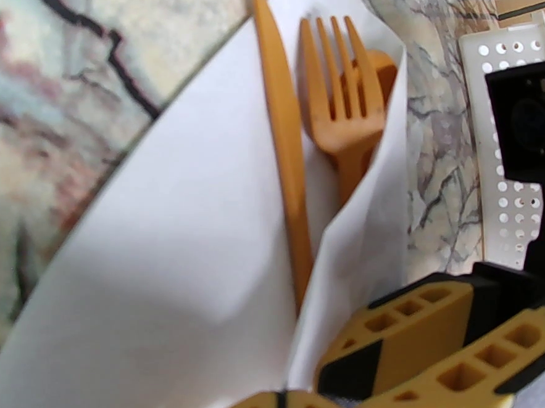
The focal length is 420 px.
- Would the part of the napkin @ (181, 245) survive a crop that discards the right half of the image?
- yes
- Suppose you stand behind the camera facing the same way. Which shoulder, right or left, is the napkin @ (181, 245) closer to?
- left
